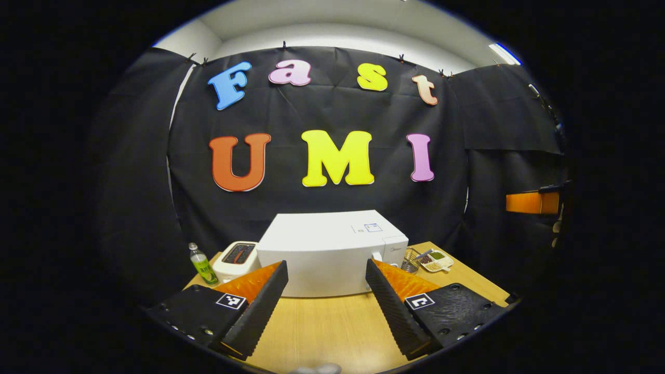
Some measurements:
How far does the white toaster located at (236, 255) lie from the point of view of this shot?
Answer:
About 0.419m
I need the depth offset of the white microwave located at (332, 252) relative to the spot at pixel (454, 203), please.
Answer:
About -0.491m
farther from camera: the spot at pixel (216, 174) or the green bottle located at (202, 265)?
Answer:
The spot at pixel (216, 174)
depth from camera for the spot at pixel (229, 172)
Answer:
About 0.651m
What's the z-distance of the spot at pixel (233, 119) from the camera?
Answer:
About 0.630m
